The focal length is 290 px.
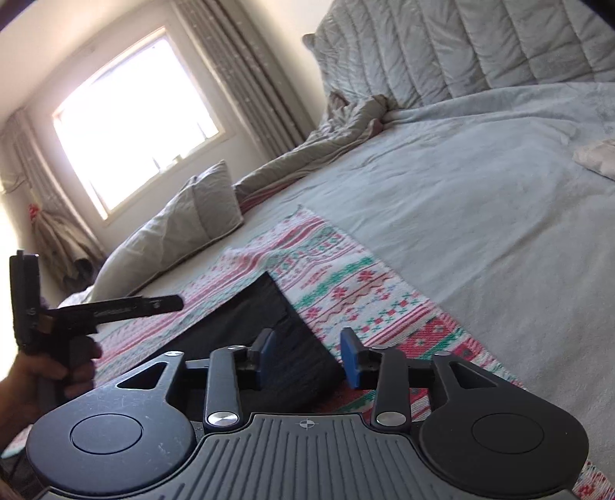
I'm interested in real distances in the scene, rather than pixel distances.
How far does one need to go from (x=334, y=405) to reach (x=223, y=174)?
87.5 centimetres

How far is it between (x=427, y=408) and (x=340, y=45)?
4.350ft

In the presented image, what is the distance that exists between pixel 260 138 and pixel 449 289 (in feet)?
7.220

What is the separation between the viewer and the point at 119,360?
15.02 inches

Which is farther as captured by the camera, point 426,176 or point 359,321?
point 426,176

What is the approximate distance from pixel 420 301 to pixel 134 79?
287.5 cm

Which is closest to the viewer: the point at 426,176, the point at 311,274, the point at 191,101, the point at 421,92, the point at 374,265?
the point at 374,265

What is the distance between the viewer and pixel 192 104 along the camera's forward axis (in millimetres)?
2058

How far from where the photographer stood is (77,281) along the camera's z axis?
6.044 ft

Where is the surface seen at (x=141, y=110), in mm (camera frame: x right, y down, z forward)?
(-1483, -1380, 1954)

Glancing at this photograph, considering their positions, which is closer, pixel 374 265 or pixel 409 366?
pixel 409 366

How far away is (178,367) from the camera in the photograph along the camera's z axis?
0.249 ft

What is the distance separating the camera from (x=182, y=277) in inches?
23.86

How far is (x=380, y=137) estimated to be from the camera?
31.50 inches

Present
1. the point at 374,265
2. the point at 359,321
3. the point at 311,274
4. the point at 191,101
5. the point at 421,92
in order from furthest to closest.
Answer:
the point at 191,101
the point at 421,92
the point at 311,274
the point at 374,265
the point at 359,321

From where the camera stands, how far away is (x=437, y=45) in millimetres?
512

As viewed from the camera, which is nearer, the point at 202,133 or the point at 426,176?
the point at 426,176

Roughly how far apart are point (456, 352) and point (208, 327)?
0.238 m

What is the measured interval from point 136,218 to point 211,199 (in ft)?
6.231

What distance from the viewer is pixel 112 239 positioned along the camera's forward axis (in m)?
2.167

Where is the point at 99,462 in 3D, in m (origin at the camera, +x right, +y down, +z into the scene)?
(-0.041, 0.038, 0.035)

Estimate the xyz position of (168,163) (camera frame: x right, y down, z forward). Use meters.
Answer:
(-1.226, -0.897, 2.181)

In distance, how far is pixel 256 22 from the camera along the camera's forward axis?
1.775m
